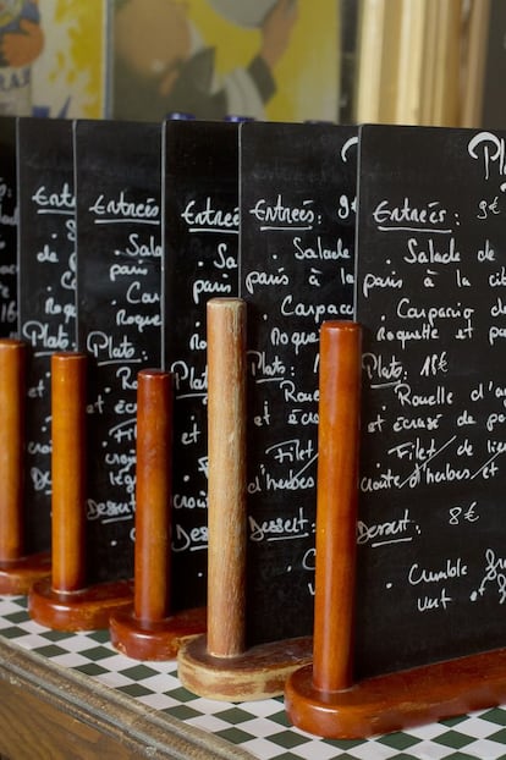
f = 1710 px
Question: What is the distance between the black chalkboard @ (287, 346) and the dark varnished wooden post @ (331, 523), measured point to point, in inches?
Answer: 5.2 inches

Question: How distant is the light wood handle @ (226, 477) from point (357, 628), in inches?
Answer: 5.1 inches

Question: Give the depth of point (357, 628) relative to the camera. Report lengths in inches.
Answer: 43.4 inches

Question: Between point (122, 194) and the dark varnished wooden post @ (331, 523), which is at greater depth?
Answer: point (122, 194)

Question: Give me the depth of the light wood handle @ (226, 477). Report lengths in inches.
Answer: 44.4 inches

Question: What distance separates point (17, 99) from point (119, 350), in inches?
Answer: 13.6 inches

